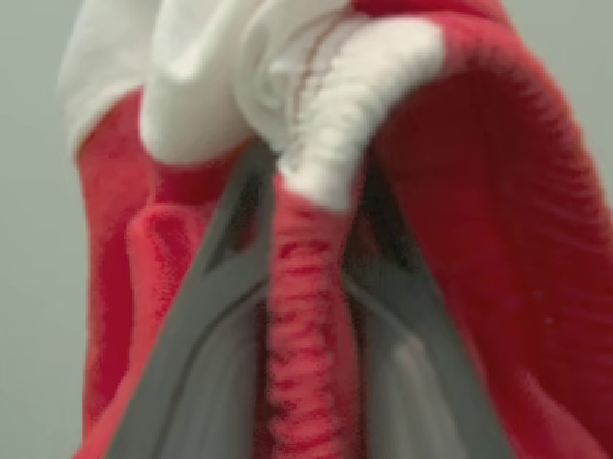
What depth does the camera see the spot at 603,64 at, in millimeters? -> 553 millimeters
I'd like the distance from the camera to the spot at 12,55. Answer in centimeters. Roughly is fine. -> 67 centimeters
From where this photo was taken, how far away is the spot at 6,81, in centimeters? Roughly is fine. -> 68 centimeters
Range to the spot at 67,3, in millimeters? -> 637 millimeters
